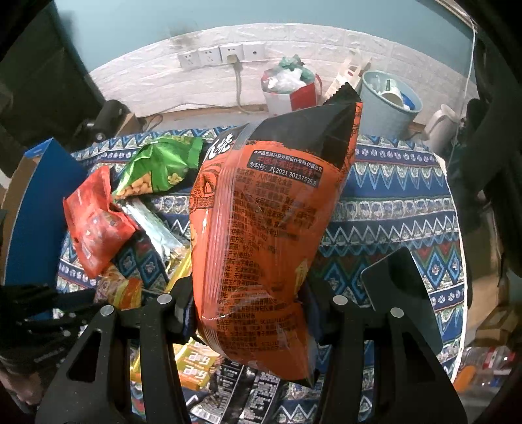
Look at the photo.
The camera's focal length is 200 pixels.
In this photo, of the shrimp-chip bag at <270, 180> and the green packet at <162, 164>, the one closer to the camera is the shrimp-chip bag.
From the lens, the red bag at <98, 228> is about 19.3 cm away.
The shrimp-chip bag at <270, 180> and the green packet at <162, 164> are 18.6 cm apart.
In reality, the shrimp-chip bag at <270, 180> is 6.0 cm wide.
